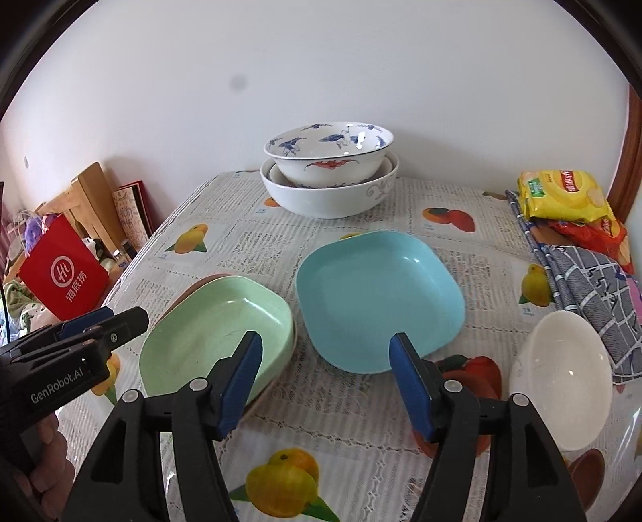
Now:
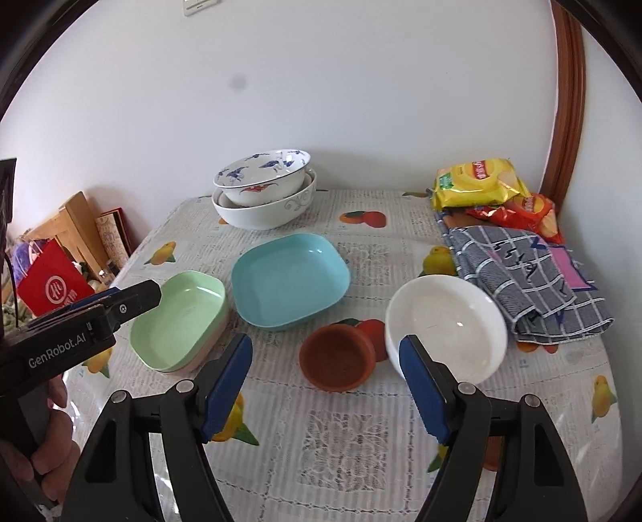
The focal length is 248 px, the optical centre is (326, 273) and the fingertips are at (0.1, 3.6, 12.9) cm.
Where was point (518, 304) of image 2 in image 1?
[620, 347]
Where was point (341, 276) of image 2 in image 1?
[452, 299]
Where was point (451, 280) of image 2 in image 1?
[577, 321]
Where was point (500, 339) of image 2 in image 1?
[610, 392]
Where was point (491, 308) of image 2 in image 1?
[606, 356]
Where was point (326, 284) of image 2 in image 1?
[432, 308]
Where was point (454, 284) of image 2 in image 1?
[582, 328]
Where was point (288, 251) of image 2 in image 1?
[372, 254]
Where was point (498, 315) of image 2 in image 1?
[608, 363]
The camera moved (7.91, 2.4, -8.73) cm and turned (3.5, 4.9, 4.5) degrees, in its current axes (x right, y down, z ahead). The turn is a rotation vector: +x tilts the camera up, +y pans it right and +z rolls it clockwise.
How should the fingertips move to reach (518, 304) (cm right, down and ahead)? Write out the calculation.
In image 1: (620, 347)
Lens distortion: too large to triangulate
Estimated depth ≈ 19.9 cm
Right of the camera ≈ 20.0 cm
Down from the camera ≈ 3.1 cm
Offset = (right, down, depth) - fingertips = (20.0, 3.1, 19.9) - (0.1, 3.6, 12.9) = (19.9, -0.5, 7.0) cm
If I closed now, would that point be between the fingertips? no
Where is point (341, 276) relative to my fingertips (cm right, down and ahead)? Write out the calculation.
In image 1: (452, 299)
Lens distortion: too large to triangulate
Estimated depth ≈ 30.3 cm
Right of the camera = (x - centre x) * depth / focal length = (341 - 326) * 30.3 / 248 = 1.8 cm
Down from the camera = (y - centre y) * depth / focal length = (276 - 273) * 30.3 / 248 = 0.4 cm
Offset = (right, down, depth) - fingertips = (1.8, 0.4, 30.3) - (0.1, 3.6, 12.9) = (1.7, -3.2, 17.4) cm
If I closed now, would that point be between the fingertips? no
